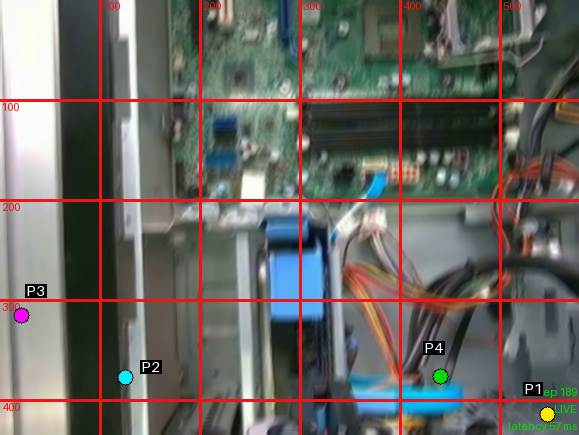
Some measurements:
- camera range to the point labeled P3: 348 mm
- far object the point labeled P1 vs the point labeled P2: The point labeled P1
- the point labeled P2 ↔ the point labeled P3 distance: 225 mm
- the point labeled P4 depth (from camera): 342 mm
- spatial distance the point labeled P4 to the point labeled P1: 71 mm
